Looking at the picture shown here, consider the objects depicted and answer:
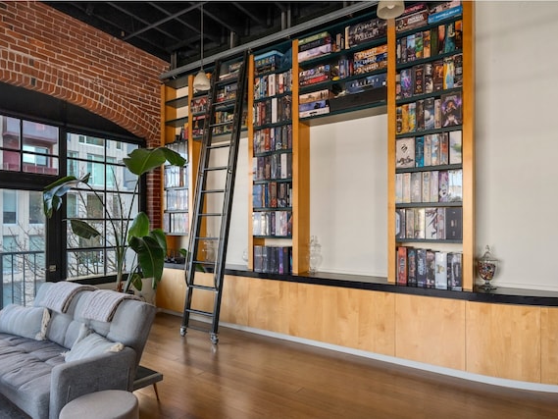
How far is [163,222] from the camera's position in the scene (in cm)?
586

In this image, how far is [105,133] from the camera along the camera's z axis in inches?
209

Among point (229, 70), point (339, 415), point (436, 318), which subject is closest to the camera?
point (339, 415)

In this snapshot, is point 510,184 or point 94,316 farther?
point 510,184

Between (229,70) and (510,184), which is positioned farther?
(229,70)

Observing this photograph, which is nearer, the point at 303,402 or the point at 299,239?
the point at 303,402

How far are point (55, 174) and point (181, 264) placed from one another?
2.05m

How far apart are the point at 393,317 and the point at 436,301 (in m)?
0.43

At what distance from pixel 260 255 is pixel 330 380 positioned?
182 centimetres

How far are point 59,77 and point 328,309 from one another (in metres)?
4.31

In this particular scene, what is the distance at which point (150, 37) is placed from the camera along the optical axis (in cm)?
546

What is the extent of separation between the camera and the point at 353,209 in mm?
4337

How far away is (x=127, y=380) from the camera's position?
2.43 meters

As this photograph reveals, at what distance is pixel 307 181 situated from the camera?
15.0 feet

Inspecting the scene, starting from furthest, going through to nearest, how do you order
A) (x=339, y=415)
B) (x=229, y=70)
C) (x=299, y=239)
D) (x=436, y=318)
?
1. (x=229, y=70)
2. (x=299, y=239)
3. (x=436, y=318)
4. (x=339, y=415)

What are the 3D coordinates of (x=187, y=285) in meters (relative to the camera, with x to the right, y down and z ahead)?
(-1.14, 0.94, 4.56)

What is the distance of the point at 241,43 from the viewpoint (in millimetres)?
5075

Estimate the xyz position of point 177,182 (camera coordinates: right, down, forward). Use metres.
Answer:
(-1.57, -0.42, 5.61)

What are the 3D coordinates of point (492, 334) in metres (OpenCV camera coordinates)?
(1.79, 1.04, 3.15)

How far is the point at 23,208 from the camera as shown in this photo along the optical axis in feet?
14.3

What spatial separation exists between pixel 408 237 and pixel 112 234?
4.11m

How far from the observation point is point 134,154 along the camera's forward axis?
12.4 feet

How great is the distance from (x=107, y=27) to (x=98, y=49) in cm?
38
